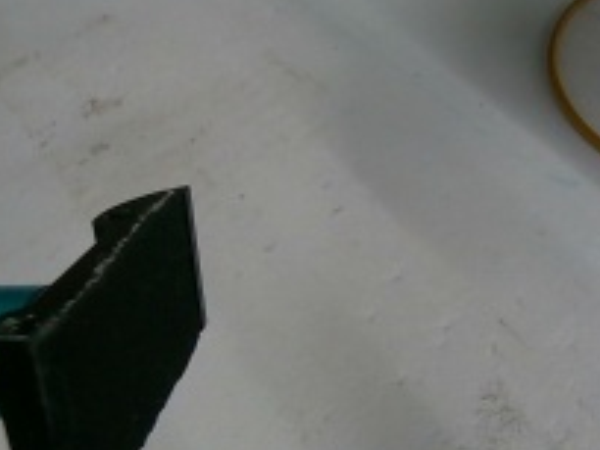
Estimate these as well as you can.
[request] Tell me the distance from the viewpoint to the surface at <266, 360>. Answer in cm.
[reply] About 23.9 cm
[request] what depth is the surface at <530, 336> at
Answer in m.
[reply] About 0.220 m
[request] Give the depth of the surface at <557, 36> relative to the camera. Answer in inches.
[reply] About 11.7 in
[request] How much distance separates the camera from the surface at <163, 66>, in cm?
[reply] About 35.0 cm
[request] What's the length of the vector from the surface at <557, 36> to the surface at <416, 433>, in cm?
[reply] About 20.3 cm
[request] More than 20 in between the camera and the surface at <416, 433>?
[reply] No
